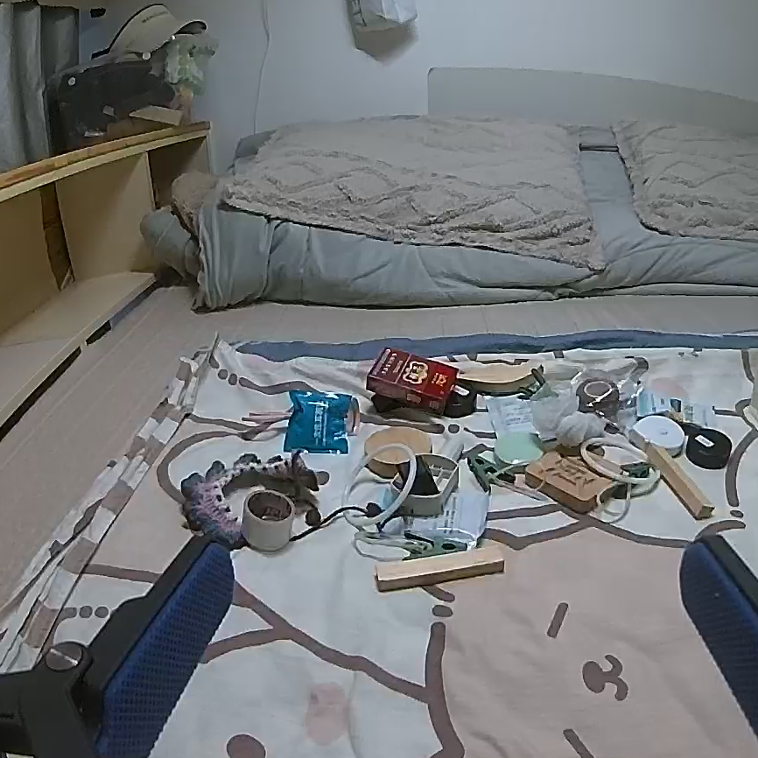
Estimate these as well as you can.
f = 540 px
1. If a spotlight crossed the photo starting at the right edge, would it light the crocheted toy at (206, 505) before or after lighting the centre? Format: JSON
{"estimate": "after"}
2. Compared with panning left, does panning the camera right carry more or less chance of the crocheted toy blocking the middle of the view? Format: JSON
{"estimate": "less"}
